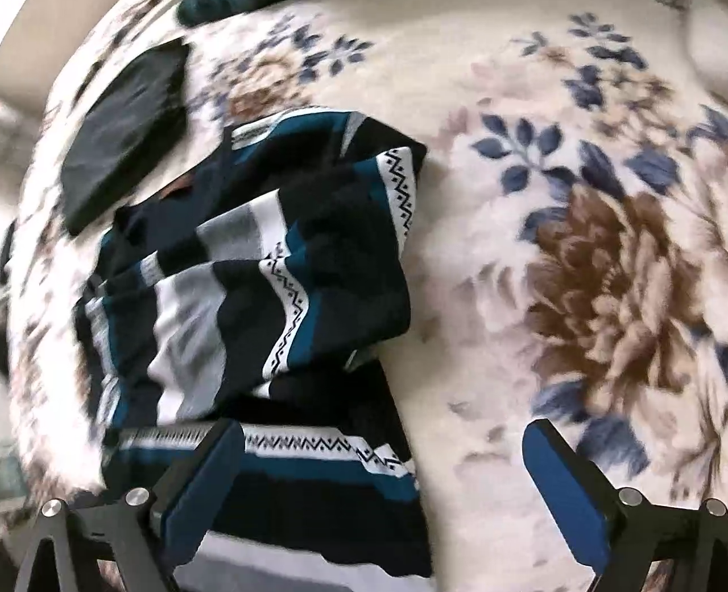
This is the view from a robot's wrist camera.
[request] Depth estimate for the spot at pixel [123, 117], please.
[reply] 38 cm
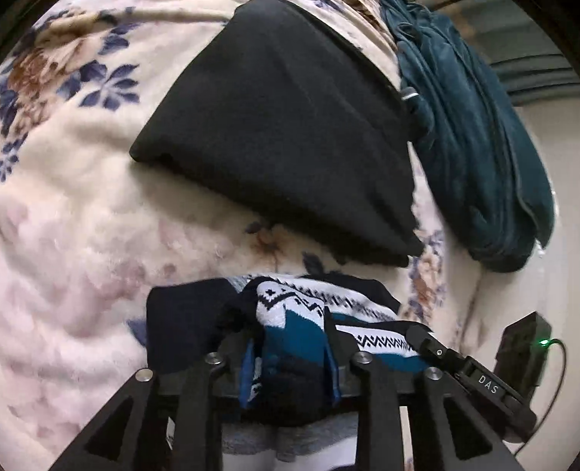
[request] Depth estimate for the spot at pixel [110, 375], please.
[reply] 9 cm
